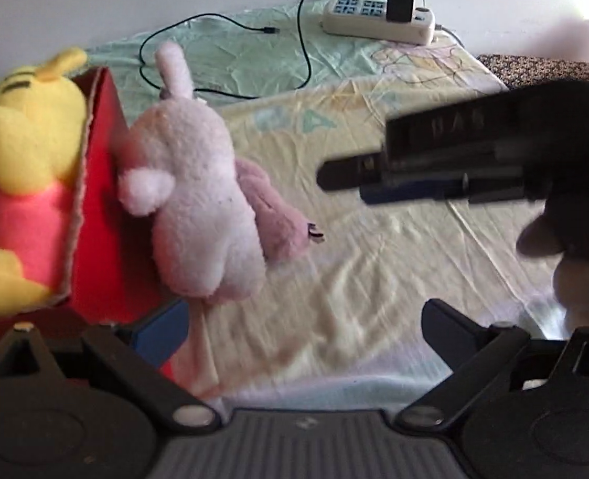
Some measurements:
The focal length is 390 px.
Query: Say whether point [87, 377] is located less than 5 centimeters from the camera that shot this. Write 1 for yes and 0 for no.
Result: 0
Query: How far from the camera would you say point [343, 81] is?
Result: around 41.5 centimeters
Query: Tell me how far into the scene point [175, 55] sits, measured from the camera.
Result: around 22.7 centimeters
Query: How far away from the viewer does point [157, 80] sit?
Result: around 45.7 centimeters
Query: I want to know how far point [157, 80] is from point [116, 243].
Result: around 35.7 centimeters
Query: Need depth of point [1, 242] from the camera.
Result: around 12.6 centimeters
